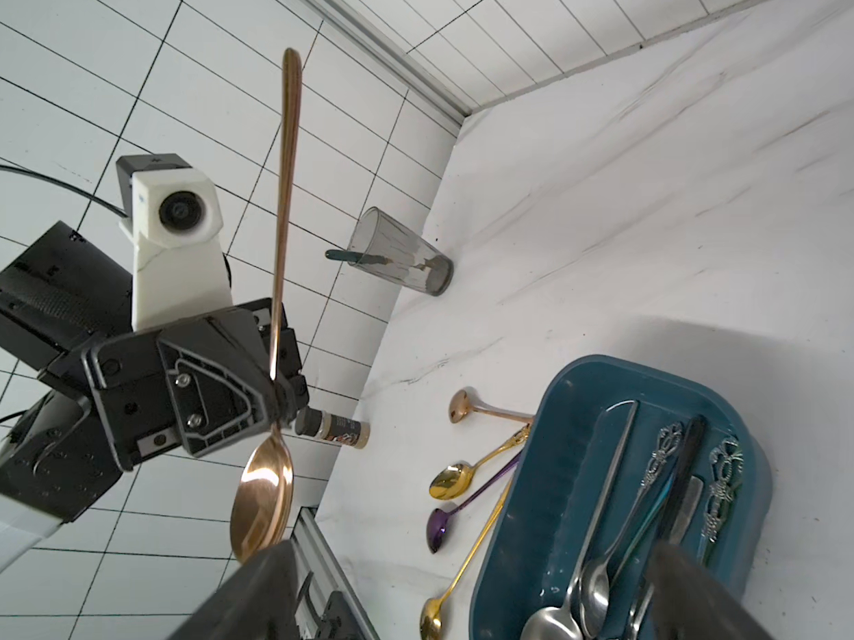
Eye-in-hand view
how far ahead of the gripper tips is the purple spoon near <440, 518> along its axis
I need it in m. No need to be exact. Roughly 0.29 m.
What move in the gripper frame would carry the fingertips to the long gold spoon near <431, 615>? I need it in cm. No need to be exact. 4 cm to the left, then 38 cm down, then 23 cm forward.
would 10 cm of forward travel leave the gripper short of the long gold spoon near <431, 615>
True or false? True.
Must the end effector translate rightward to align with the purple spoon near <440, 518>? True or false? False.
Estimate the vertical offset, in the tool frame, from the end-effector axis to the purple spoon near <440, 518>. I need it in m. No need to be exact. 0.33 m down.
